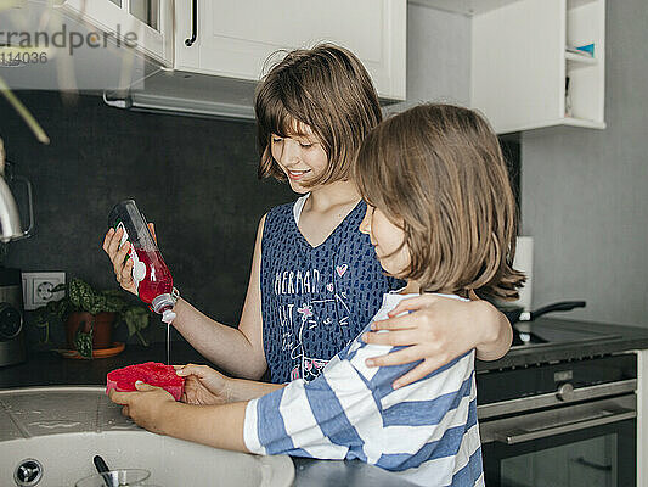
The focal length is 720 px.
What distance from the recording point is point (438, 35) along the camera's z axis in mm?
2257

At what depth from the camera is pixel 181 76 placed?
1.53m

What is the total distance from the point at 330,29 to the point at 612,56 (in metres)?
1.43

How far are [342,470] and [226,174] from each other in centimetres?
127

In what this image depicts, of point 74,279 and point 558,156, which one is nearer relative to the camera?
point 74,279

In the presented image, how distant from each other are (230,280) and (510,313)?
78 cm

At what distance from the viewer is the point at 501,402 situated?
1.59m

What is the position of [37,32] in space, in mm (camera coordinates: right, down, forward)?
(-353, -260, 885)

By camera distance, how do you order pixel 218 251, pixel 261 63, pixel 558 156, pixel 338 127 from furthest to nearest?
pixel 558 156 > pixel 218 251 > pixel 261 63 > pixel 338 127

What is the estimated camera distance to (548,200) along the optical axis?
2.46m

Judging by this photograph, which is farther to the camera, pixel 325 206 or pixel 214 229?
pixel 214 229

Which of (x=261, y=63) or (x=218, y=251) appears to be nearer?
(x=261, y=63)

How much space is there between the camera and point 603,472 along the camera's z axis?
1.80 m

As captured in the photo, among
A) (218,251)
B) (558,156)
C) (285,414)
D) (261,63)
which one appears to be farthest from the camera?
(558,156)

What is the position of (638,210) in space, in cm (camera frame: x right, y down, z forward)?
(120, -13, 274)

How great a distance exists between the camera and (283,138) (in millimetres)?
1115

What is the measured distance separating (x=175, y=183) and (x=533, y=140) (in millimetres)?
1256

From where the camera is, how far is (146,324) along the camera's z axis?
1.64m

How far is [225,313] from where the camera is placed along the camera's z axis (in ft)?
6.06

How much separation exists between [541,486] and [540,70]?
1.14 m

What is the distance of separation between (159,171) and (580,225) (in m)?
1.54

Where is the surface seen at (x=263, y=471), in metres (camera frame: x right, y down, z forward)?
(-0.06, 0.21, 0.66)

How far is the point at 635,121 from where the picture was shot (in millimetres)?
2704
